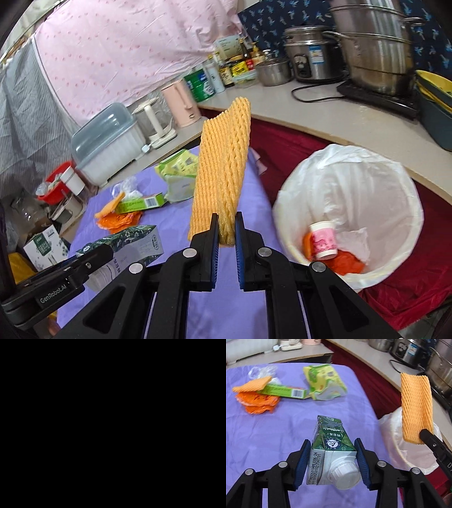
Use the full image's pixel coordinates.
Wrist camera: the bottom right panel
So how far away from us is the yellow-green bag at (323,381) in this picture? Answer: I'd say 31.5 cm.
how wide the yellow-green bag at (323,381) is? Answer: Approximately 10.6 cm.
Between the orange wrapper at (257,403) and the green milk carton at (332,449), what's closest to the camera? Answer: Closer: the green milk carton
What depth would a depth sensor at the camera report for the green box at (283,391)? Answer: 31.7 cm.
